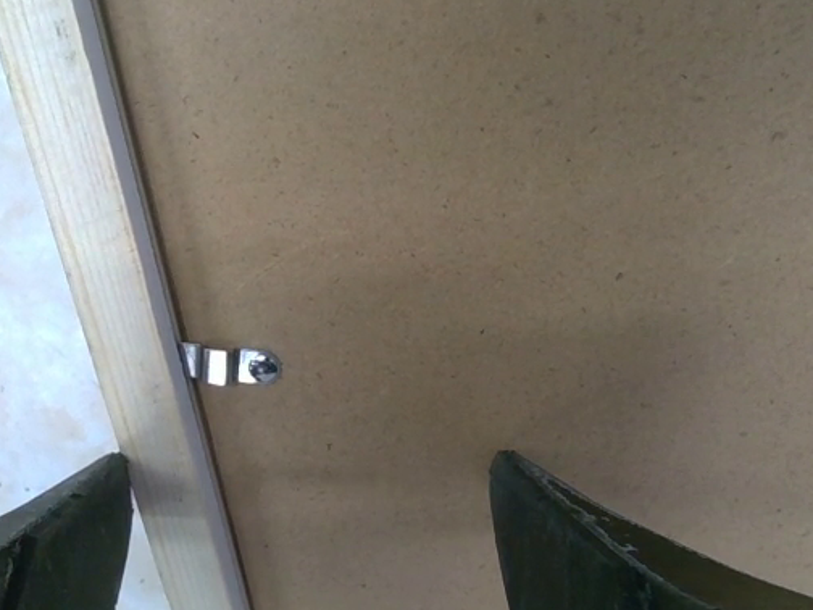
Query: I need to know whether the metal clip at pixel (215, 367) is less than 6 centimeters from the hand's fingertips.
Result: yes
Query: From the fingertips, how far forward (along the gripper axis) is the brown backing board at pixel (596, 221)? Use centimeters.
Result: 2.4
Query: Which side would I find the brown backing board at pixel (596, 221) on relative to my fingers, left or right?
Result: right
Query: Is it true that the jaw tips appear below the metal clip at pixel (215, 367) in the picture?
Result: yes
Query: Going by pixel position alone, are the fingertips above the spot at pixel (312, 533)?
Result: yes
